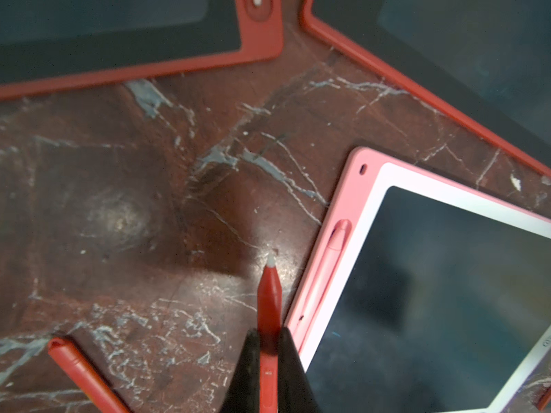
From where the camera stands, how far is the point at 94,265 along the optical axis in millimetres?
94

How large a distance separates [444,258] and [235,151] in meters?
0.140

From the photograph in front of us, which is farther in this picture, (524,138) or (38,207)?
(524,138)

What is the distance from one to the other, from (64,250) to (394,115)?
0.150 m

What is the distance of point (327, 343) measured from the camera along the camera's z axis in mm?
143

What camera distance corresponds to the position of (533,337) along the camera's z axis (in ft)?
0.708

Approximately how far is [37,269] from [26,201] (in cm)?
2.7

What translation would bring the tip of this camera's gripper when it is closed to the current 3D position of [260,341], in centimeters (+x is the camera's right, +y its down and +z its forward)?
(-0.3, -0.2, -0.6)

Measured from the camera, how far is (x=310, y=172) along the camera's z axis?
0.348 ft

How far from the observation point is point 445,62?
4.03 inches

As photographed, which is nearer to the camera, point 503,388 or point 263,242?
point 263,242

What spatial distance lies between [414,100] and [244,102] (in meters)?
0.079

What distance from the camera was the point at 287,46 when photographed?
0.284ft

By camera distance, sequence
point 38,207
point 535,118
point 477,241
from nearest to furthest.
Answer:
point 38,207, point 535,118, point 477,241

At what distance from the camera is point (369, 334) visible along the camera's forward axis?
0.151 m

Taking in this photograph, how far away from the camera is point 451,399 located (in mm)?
214

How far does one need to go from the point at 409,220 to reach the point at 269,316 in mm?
91

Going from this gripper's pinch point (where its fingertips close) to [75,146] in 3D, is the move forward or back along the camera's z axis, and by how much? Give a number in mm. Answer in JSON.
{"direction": "back", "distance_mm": 17}

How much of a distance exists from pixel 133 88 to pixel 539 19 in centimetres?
17.5

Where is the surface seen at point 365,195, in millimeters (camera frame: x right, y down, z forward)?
(43, -5, 113)

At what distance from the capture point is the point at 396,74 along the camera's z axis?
98 millimetres

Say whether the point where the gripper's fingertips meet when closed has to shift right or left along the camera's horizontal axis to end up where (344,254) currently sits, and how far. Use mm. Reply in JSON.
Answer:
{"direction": "right", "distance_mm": 39}

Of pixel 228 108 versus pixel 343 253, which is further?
pixel 343 253

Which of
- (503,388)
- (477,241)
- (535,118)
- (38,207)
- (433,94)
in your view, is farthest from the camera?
(503,388)

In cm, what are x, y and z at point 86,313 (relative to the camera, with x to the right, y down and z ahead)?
(-8.4, 4.4, 9.9)

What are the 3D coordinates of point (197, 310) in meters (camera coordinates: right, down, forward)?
(-0.039, 0.049, 0.114)

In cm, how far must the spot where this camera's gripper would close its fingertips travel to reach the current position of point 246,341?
1.4
